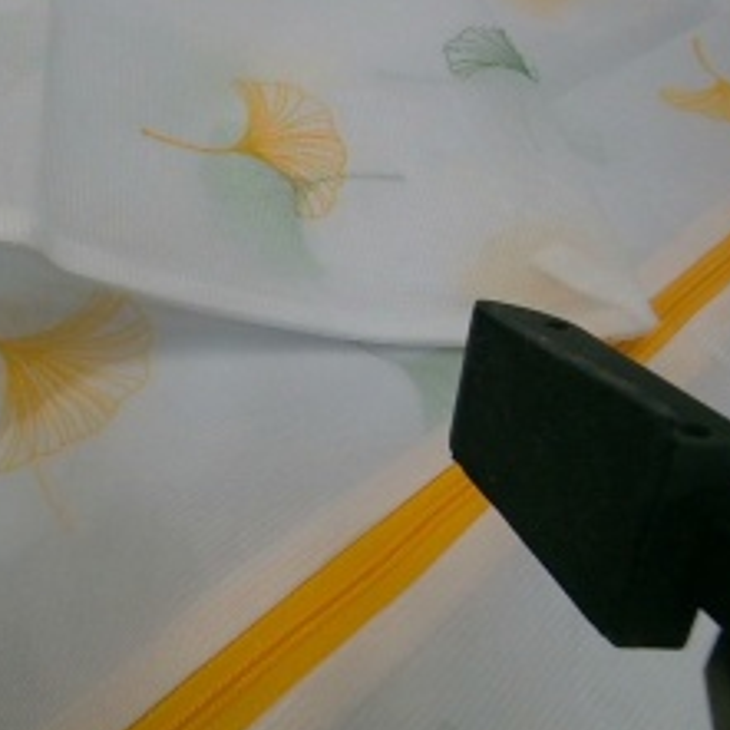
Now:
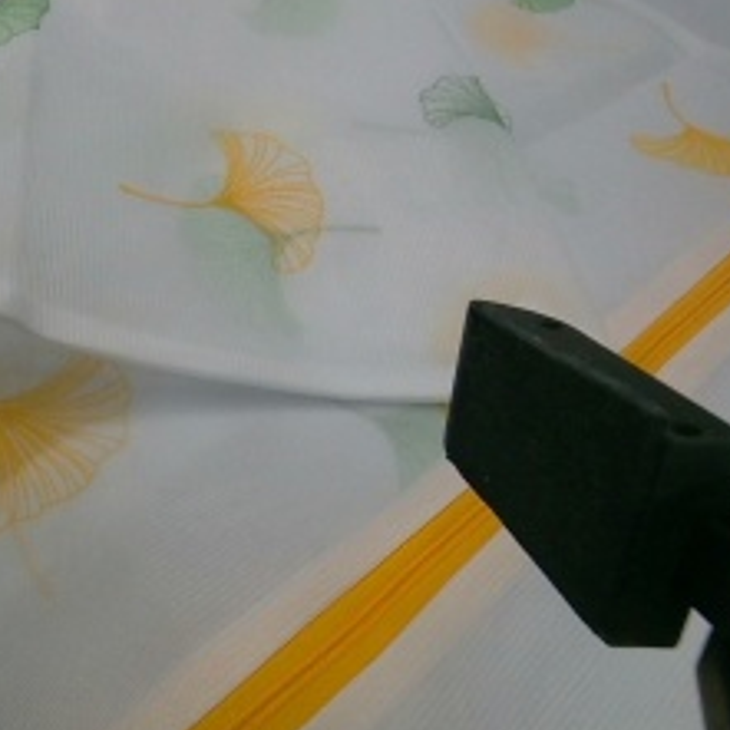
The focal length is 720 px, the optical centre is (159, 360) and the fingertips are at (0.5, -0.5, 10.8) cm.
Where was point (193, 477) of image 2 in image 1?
[214, 416]
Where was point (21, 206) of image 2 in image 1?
[41, 141]
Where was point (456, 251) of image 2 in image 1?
[482, 199]
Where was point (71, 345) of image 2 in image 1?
[91, 279]
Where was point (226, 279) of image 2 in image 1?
[247, 222]
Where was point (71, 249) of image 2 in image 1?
[90, 192]
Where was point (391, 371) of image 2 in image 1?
[416, 316]
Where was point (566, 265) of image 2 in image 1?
[595, 215]
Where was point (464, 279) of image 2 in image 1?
[490, 226]
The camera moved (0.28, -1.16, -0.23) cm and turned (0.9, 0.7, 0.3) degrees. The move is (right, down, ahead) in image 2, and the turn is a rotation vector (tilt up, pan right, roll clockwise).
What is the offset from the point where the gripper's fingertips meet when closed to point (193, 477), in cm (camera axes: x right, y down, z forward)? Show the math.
Match in image 1: (214, 416)
Lens distortion: small
Corrected for the turn = (214, 416) rotated by (-0.9, -0.7, -0.3) degrees = (206, 427)
Shift in y = 427 - 477 = -50 px
Pixels from centre = 427 - 360 = 67 px
Depth = (focal length * move down - pixels from centre * move ahead) / shift = (720 * (-1.16) - 67 * (-0.23)) / (-50) = (-835.2 - (-15.41)) / (-50) = -819.79 / (-50) = 16.4 cm
Right of the camera = (x - centre x) * depth / focal length = (193 - 159) * 16.4 / 720 = 0.8 cm
Down from the camera = (y - centre y) * depth / focal length = (477 - 360) * 16.4 / 720 = 2.7 cm
Offset = (right, down, depth) - fingertips = (0.8, 2.7, 16.4) - (0.5, -0.5, 10.8) = (0.3, 3.2, 5.6) cm
Between the fingers? no
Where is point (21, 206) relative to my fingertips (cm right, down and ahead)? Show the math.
Match in image 1: (41, 141)
Lens distortion: small
Corrected for the turn = (41, 141) rotated by (-0.9, -0.7, -0.3) degrees = (31, 153)
Shift in y = 153 - 206 = -53 px
Pixels from centre = 153 - 360 = -207 px
Depth = (focal length * move down - pixels from centre * move ahead) / shift = (720 * (-1.16) - (-207) * (-0.23)) / (-53) = (-835.2 - 47.61) / (-53) = -882.81 / (-53) = 16.7 cm
Right of the camera = (x - centre x) * depth / focal length = (21 - 159) * 16.7 / 720 = -3.2 cm
Down from the camera = (y - centre y) * depth / focal length = (206 - 360) * 16.7 / 720 = -3.6 cm
Offset = (right, down, depth) - fingertips = (-3.2, -3.6, 16.7) - (0.5, -0.5, 10.8) = (-3.7, -3.1, 5.9) cm
Between the fingers? no
